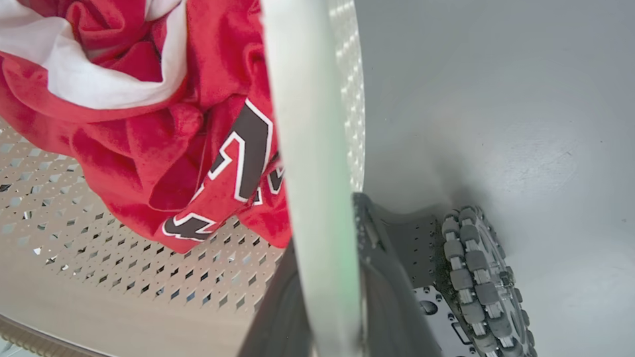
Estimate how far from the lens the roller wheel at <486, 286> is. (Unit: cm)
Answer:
Close to 27.8 cm.
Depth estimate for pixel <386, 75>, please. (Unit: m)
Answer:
About 0.378 m.
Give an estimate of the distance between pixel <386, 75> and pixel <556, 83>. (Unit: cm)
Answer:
Around 17.7 cm.
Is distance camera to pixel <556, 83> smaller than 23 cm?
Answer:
No
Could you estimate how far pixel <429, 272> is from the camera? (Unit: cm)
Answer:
It's about 32.9 cm away.
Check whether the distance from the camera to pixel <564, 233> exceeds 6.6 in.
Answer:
Yes
